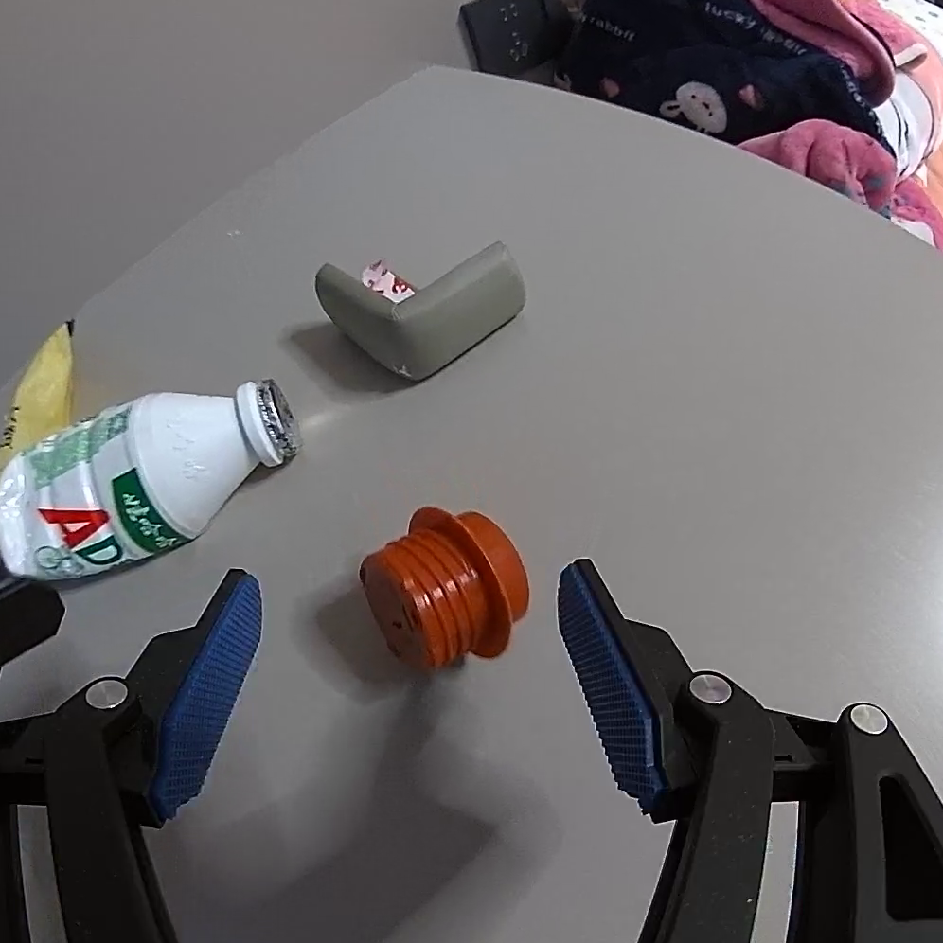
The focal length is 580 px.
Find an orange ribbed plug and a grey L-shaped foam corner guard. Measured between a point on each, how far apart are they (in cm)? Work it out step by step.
Orange ribbed plug: at (448, 590), depth: about 13.7 cm
Grey L-shaped foam corner guard: at (417, 334), depth: about 20.4 cm
Offset in the image plane: about 7.3 cm
Depth offset = 20.4 - 13.7 = 6.7 cm
Distance = sqrt(offset in the image plane^2 + depth offset^2) = sqrt(7.3^2 + 6.7^2) = 9.9 cm
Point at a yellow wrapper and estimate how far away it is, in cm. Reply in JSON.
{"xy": [43, 394], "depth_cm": 27.5}
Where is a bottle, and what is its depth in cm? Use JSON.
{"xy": [133, 479], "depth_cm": 19.5}
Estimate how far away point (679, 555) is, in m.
0.158
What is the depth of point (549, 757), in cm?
13.9
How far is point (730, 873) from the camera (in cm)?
4.1
